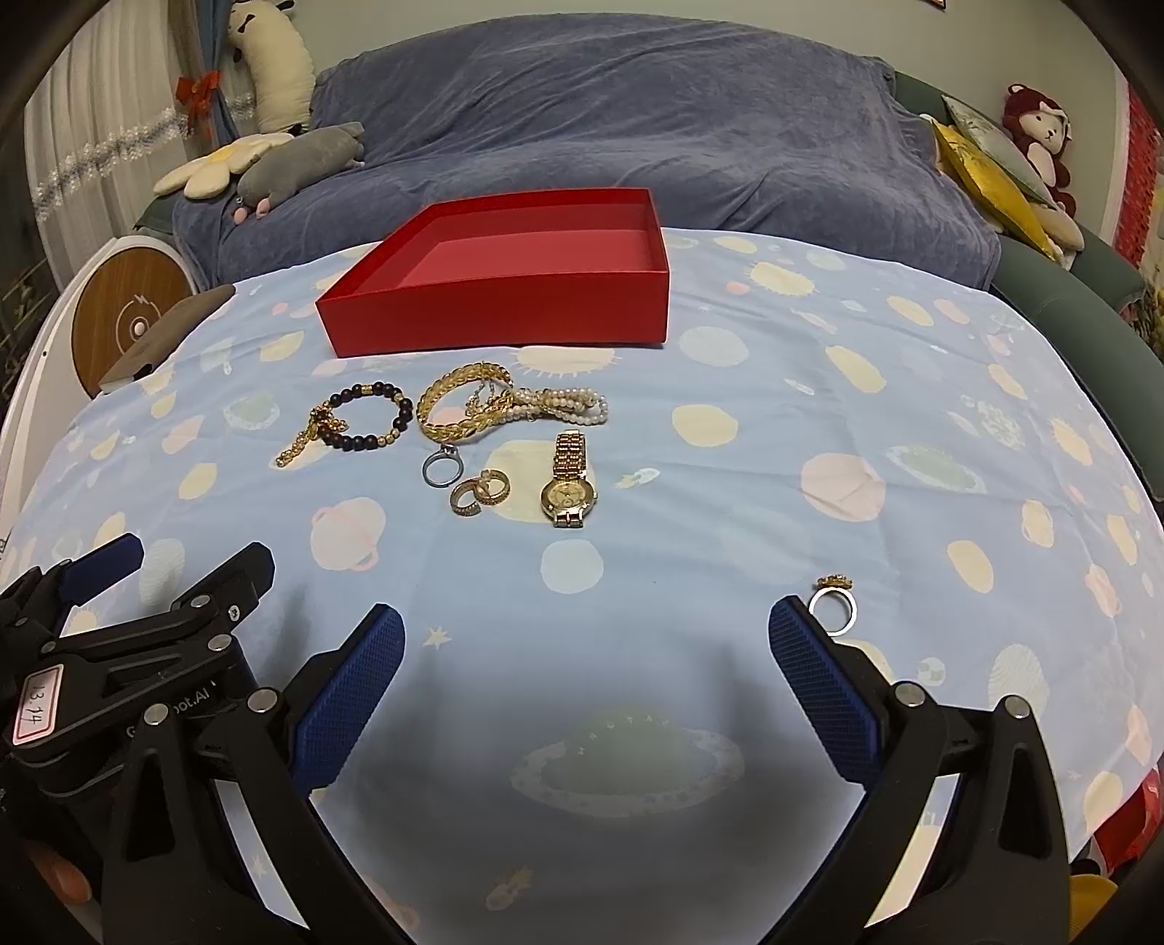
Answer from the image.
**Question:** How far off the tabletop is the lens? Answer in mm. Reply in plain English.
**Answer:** The camera is at 156 millimetres.

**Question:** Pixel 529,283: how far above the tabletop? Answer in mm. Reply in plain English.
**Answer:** Its height is 44 millimetres.

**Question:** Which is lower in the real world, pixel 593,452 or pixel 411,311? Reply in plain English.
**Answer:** Pixel 593,452 is lower.

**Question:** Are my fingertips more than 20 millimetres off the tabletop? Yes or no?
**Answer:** yes

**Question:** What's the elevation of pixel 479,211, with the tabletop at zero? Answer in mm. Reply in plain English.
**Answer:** It's 31 millimetres up.

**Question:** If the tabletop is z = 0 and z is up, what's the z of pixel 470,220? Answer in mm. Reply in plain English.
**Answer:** It's 21 millimetres up.

